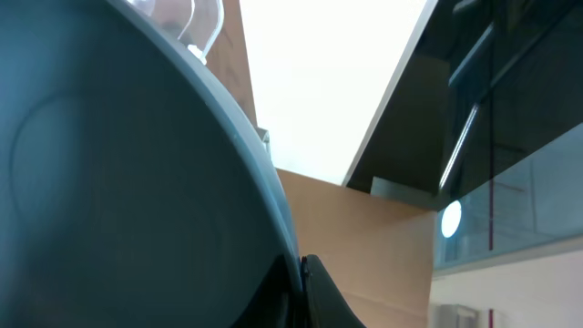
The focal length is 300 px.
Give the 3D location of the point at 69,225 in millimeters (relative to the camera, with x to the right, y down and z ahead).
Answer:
(-106, 29, 139)

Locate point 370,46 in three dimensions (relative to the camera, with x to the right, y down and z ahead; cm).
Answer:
(16.6, -25.7, 63.7)

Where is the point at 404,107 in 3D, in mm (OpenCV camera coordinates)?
(854, -440, 2280)

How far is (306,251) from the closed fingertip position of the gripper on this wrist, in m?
1.132

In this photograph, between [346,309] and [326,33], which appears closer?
[346,309]

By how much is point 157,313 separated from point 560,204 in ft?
8.575

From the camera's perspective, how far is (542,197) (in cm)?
209.7

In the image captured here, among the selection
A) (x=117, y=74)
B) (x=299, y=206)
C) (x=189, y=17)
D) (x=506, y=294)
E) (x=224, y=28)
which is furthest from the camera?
(x=506, y=294)

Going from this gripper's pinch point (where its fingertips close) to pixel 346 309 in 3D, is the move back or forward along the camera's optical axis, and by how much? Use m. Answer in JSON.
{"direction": "back", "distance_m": 0.033}

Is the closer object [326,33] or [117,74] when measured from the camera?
[117,74]

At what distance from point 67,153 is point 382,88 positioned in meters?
0.721

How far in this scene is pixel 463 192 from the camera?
265.0cm

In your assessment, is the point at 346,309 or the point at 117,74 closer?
the point at 346,309

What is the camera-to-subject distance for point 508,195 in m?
2.358

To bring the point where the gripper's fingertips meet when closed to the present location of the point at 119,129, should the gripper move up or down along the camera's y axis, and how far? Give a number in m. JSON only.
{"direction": "up", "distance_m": 0.048}

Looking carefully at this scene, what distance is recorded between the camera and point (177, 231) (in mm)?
127

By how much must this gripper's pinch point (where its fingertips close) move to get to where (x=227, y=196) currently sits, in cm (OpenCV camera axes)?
(-2.5, -2.1, 2.0)

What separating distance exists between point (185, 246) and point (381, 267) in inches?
46.74

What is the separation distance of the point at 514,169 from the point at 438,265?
119.1 centimetres

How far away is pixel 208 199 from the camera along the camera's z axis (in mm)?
118

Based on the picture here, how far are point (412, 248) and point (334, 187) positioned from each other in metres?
0.407

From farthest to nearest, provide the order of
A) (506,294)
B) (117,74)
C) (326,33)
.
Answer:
(506,294), (326,33), (117,74)

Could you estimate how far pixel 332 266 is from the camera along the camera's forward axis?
1.166m

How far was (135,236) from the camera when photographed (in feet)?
0.435

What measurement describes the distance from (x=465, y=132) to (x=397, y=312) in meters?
1.771

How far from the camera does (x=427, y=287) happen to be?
116.3 cm

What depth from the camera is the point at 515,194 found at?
7.559 ft
